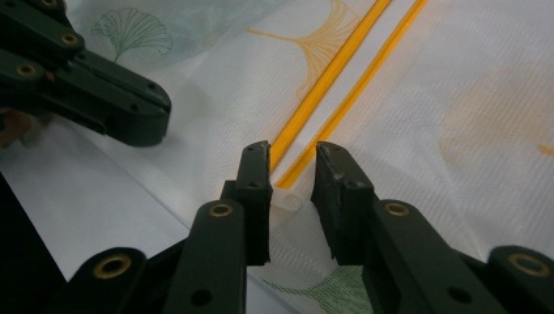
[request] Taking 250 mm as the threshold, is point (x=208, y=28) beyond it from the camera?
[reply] No.
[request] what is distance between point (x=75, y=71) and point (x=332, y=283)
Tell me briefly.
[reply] 114 mm or so.
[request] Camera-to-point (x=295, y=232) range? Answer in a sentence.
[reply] I'd say 99 mm.
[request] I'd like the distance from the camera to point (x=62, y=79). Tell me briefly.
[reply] About 96 mm from the camera.
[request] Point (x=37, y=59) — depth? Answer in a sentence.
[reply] It's 108 mm away.
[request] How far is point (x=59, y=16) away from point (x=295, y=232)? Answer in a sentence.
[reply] I get 128 mm.
